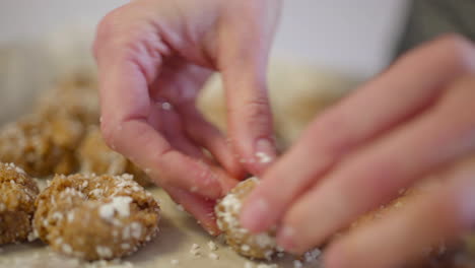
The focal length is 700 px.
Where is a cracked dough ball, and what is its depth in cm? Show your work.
Position in the image: (95, 216)
Endpoints: (35, 214), (158, 217)
Span in pixels = √((158 − 35)² + (217 − 214)²) = 123 px
Physical span ≈ 4.0 cm
Distance = focal length × physical span ÷ span in pixels = 700 × 4.0 ÷ 123 = 22.8 cm
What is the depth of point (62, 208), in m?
0.223
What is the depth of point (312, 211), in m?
0.194
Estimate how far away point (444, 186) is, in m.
0.181
